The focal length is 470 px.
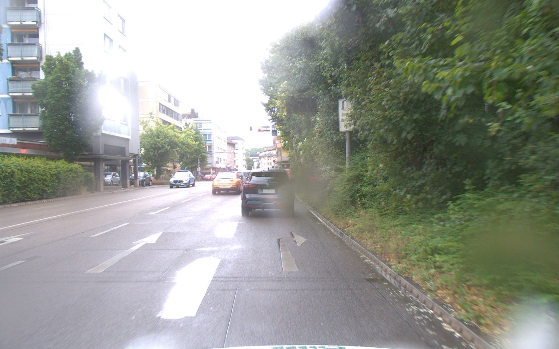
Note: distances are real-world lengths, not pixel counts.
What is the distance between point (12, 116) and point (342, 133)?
114ft

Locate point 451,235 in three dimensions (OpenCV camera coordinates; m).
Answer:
(2.51, 0.91, 7.03)

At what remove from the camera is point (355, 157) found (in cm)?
1287

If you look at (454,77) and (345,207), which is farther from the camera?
(345,207)

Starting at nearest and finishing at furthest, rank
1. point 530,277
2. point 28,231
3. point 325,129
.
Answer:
point 530,277 → point 28,231 → point 325,129

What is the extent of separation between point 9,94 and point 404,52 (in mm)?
40469

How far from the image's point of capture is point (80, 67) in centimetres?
3564

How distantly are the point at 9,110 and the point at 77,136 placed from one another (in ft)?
30.8

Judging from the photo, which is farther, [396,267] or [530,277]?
[396,267]

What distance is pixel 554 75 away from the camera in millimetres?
3650

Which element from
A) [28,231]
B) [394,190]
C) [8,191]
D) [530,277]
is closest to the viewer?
[530,277]

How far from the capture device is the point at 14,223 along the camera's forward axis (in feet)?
46.2

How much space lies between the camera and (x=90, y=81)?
36233 mm

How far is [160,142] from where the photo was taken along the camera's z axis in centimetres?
6063

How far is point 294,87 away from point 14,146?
26.5 metres

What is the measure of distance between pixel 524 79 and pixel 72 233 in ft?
36.2

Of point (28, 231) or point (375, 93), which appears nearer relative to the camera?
point (375, 93)

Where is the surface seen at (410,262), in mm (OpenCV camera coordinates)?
(1829, 1244, 6773)

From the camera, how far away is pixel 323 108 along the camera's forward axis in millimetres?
13941

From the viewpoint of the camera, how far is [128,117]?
45996mm

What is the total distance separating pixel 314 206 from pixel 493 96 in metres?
14.1

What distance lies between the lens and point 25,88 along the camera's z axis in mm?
38337

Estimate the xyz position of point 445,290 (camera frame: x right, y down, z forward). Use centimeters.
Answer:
(187, 132, 546)
